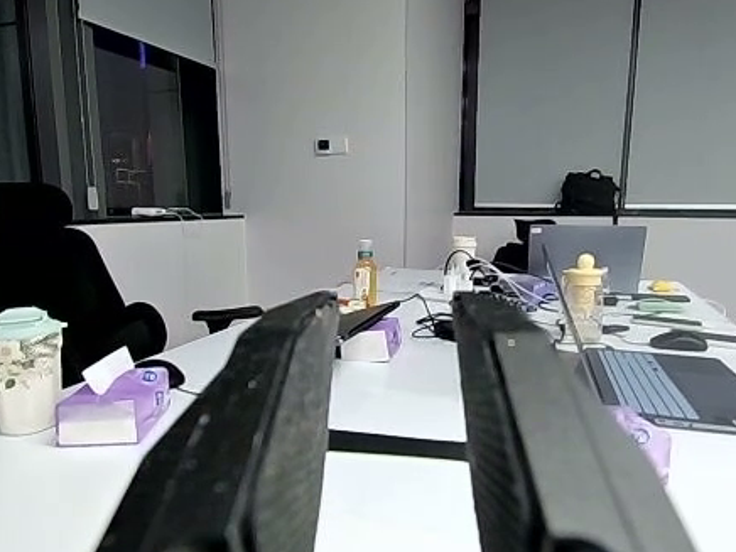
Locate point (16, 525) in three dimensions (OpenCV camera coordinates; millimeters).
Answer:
(-324, 231, 499)

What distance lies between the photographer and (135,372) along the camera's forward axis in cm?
72.6

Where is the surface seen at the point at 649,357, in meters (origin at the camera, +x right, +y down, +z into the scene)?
(0.509, 0.147, 0.891)

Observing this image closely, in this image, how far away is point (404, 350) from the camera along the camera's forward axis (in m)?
1.01

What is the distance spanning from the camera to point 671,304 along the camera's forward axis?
4.259 feet

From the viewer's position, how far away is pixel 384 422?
0.69 m

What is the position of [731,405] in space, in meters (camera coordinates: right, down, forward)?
(0.514, 0.184, 0.687)

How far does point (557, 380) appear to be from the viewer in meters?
0.07

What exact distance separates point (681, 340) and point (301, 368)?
1084 mm

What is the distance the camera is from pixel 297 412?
2.87 inches

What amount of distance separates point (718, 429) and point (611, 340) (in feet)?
1.29

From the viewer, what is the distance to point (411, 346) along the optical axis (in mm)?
1040

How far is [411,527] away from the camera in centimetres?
47.4

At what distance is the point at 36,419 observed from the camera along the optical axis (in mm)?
690
